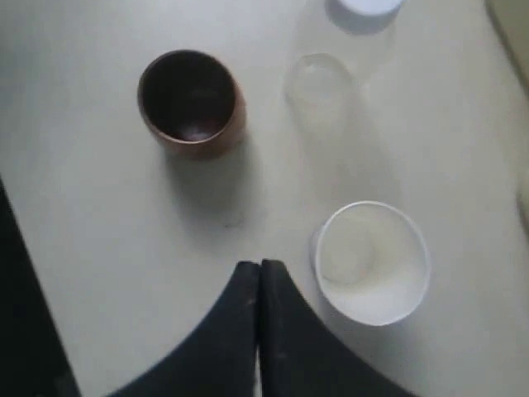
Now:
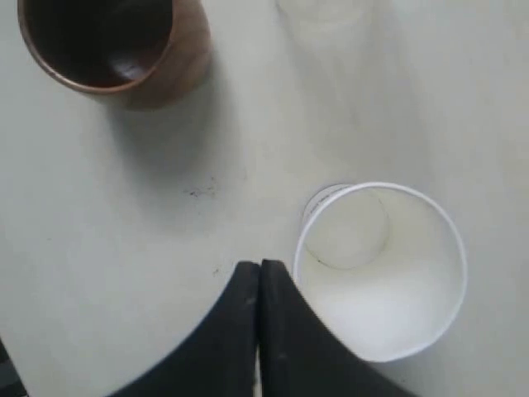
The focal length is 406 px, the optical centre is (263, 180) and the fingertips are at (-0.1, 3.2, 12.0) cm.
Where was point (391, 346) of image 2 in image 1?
[380, 319]
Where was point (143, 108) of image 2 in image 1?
[202, 159]
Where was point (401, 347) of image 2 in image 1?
[387, 319]
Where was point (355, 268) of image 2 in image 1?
[350, 283]
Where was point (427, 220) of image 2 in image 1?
[398, 230]
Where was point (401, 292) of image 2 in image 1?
[385, 291]
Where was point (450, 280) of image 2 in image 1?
[418, 273]
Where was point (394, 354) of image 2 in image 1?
[383, 322]
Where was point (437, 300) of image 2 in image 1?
[410, 288]
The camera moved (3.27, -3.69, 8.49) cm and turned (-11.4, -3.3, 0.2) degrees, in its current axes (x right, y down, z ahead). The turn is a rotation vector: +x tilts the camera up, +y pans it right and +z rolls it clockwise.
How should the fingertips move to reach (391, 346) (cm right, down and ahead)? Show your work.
Match in image 1: (380, 319)
Lens distortion: small
Without the rotation = (380, 319) rotated by (11.4, 3.3, -0.2) degrees = (400, 235)
Parallax in y = 235 − 346 = -111 px
Pixels from centre = 235 − 180 = 55 px
Depth = (focal length × move down − pixels from centre × move ahead) / parallax = (406 × (-3.69) − 55 × 8.49) / (-111) = (-1498.14 − 466.95) / (-111) = -1965.09 / (-111) = 17.7 cm
Right of the camera = (x − centre x) × depth / focal length = (391 − 263) × 17.7 / 406 = 5.6 cm
Down from the camera = (y − centre y) × depth / focal length = (346 − 180) × 17.7 / 406 = 7.2 cm
From the fingertips = (right, down, depth) − fingertips = (5.6, 7.2, 17.7) − (-0.1, 3.2, 12.0) = (5.7, 4.0, 5.7) cm
Between the fingers? no
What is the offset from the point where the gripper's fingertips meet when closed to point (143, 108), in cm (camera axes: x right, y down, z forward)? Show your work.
Match in image 1: (202, 159)
Lens distortion: small
Without the rotation = (202, 159) rotated by (11.4, 3.3, -0.2) degrees = (224, 77)
Parallax in x = 224 − 143 = 81 px
Pixels from centre = 224 − 263 = -39 px
Depth = (focal length × move right − pixels from centre × move ahead) / parallax = (406 × 3.27 − (-39) × 8.49) / 81 = (1327.62 − (-331.11)) / 81 = 1658.73 / 81 = 20.5 cm
Right of the camera = (x − centre x) × depth / focal length = (143 − 263) × 20.5 / 406 = -6.1 cm
Down from the camera = (y − centre y) × depth / focal length = (108 − 180) × 20.5 / 406 = -3.6 cm
From the fingertips = (right, down, depth) − fingertips = (-6.1, -3.6, 20.5) − (-0.1, 3.2, 12.0) = (-6.0, -6.8, 8.5) cm
Between the fingers? no
